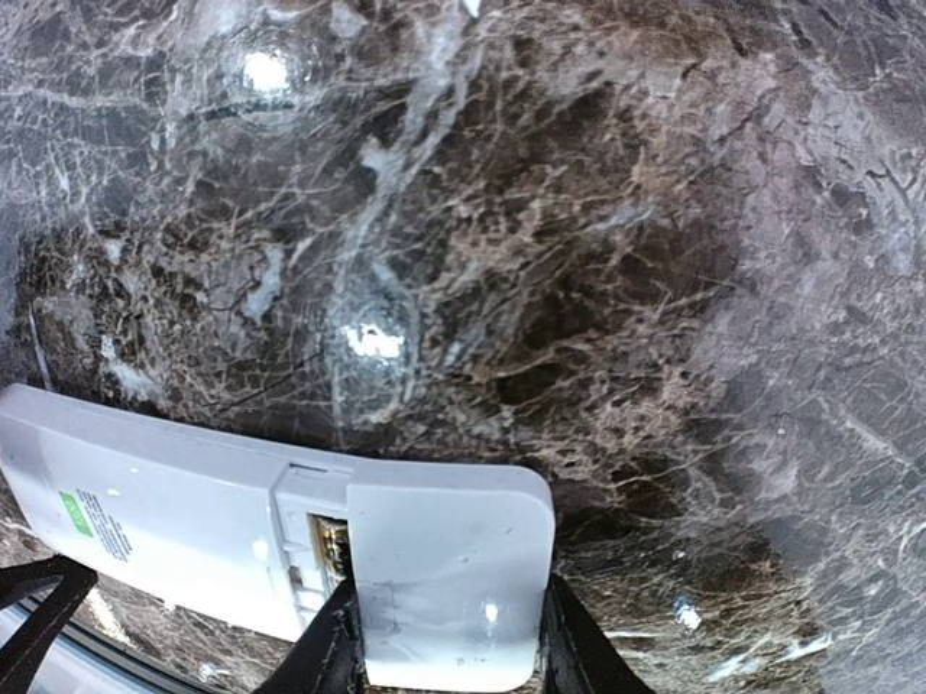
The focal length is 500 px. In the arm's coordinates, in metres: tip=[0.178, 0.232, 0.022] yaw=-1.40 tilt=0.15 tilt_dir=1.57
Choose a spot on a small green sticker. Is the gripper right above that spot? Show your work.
Small green sticker: pixel (68, 499)
Spot straight below the gripper: (451, 599)
Gap right in the picture ≈ -0.095 m
Gap up in the picture ≈ 0.013 m
Picture right, in the arm's axes = (cos(yaw), sin(yaw)) = (cos(-1.40), sin(-1.40)) = (0.170, -0.985)
Picture up, in the arm's axes = (-sin(yaw), cos(yaw)) = (0.985, 0.170)
Move = gap right × picture right + gap up × picture up = -0.095 × (0.170, -0.985) + 0.013 × (0.985, 0.170) = (-0.003, 0.096) m
Goal = tip + move = (0.178, 0.232) + (-0.003, 0.096) = (0.175, 0.328) m
Length of the move = √((-0.003)² + 0.096²) = 0.096 m
Lined up (within 0.02 m)? 0.096 ≥ 0.02, so no
